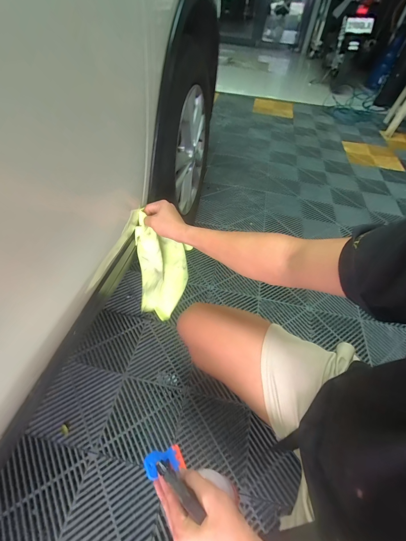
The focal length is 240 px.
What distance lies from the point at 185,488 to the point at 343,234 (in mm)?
1314

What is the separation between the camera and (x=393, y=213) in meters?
1.37

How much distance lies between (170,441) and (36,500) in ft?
1.06

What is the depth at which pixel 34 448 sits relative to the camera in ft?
2.06

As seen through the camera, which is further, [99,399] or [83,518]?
[99,399]

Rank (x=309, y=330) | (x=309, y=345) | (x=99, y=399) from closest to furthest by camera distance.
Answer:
(x=309, y=345) < (x=99, y=399) < (x=309, y=330)

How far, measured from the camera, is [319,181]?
63.63 inches

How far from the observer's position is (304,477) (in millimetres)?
398

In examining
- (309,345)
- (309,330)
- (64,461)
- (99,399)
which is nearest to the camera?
(309,345)

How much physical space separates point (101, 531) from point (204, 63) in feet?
4.54

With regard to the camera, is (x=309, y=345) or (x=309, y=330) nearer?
(x=309, y=345)

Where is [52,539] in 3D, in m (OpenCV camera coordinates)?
(-0.329, 0.589, 0.534)

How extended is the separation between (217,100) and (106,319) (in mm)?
2443

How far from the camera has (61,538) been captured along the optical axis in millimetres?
535

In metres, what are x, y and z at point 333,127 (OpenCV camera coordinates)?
(1.226, -1.339, 2.280)

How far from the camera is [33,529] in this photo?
0.54 m

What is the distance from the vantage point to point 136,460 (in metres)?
0.63

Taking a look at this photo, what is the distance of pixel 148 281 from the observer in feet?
2.54

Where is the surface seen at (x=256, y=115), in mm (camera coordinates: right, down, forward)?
(505, -1461, 2293)

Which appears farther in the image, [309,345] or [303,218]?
[303,218]

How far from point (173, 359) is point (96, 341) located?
0.27m

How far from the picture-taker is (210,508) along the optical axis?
33.3 centimetres

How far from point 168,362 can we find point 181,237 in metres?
0.45
